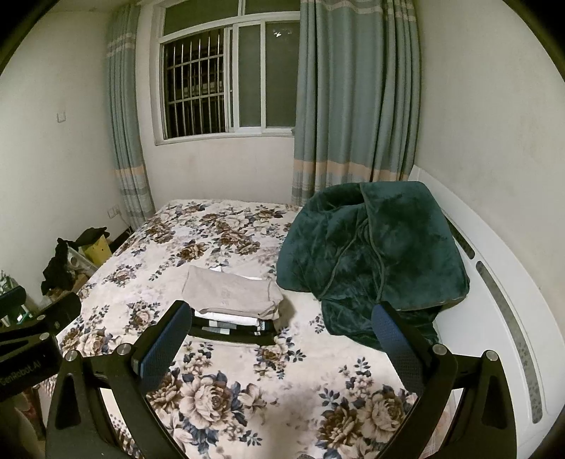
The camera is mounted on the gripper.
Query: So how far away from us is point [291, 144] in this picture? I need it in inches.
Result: 63.8 inches
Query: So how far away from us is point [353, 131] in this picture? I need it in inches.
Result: 55.6 inches
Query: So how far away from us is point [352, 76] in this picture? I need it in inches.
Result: 46.4 inches
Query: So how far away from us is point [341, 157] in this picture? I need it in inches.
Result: 59.3 inches
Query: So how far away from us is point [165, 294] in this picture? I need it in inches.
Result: 37.1 inches
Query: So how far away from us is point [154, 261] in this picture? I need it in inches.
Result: 44.6 inches
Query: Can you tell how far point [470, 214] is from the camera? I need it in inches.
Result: 26.5 inches
